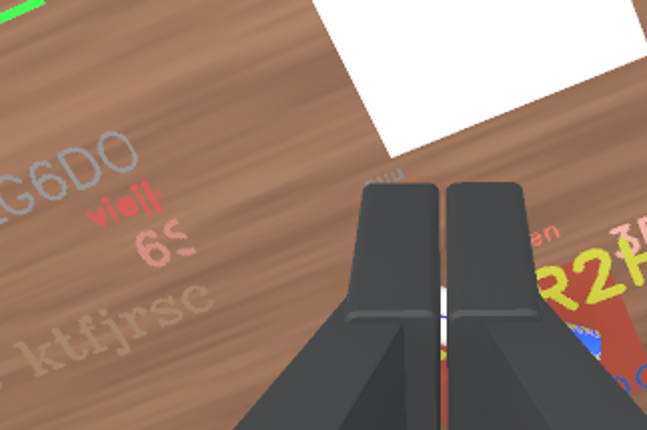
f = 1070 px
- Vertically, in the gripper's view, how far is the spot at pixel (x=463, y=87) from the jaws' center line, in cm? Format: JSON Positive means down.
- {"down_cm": -0.7}
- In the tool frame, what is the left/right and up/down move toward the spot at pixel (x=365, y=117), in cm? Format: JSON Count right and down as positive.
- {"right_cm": -1.4, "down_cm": -0.2}
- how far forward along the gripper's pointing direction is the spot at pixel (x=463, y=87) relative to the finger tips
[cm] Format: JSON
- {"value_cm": 4.7}
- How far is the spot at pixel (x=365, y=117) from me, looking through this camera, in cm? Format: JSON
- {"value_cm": 19.3}
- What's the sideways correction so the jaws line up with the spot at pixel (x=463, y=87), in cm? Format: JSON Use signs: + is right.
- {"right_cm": 0.4}
